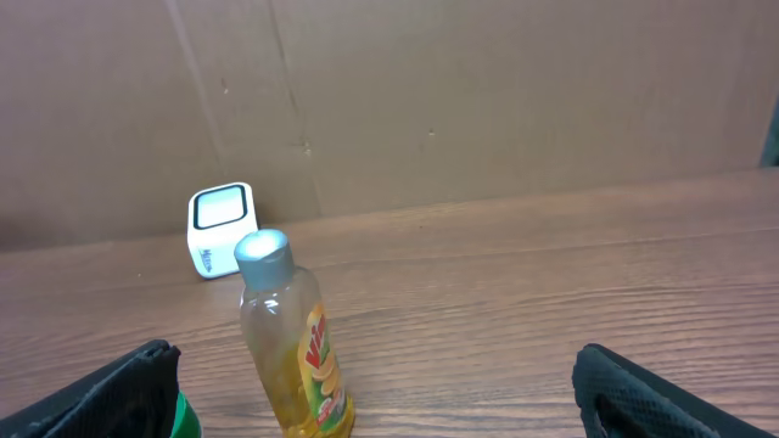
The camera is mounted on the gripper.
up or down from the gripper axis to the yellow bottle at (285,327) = Down
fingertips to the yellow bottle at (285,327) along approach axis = 0.110 m
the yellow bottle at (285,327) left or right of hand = Left
